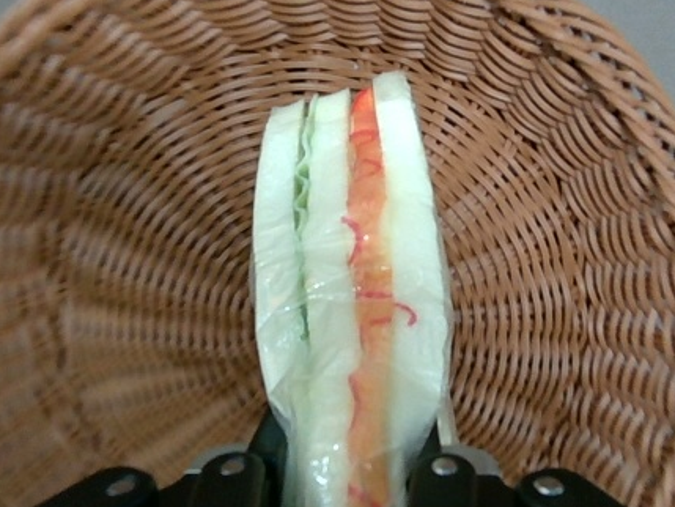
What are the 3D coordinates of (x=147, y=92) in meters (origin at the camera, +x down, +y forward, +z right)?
(-0.062, 0.240, -0.072)

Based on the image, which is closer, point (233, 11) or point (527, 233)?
point (233, 11)

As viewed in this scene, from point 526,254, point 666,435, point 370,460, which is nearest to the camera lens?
point 370,460

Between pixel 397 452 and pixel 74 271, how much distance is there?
0.577 feet

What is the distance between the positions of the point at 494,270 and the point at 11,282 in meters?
0.188

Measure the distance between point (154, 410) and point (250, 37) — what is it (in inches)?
6.16

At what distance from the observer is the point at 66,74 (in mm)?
216

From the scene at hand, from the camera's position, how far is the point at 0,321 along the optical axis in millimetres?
248

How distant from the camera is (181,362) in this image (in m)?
0.261

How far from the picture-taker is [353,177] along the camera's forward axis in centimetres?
15.5

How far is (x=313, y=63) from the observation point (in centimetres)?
23.4

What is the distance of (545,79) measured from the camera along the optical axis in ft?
0.669

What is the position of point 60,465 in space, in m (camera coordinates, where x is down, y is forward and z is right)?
(0.084, 0.260, -0.110)

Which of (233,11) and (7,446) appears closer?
(233,11)

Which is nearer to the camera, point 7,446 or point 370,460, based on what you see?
point 370,460

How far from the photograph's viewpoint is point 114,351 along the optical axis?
26.3cm

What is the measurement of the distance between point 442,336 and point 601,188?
11.4 centimetres

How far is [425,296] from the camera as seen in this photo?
14.4 centimetres

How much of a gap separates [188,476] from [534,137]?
0.571ft

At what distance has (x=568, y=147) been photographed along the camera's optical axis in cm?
21.9

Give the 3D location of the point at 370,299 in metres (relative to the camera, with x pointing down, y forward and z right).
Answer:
(0.011, 0.144, 0.008)

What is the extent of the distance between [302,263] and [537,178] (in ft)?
0.420

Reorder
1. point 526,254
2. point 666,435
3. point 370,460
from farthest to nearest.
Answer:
point 526,254 > point 666,435 > point 370,460
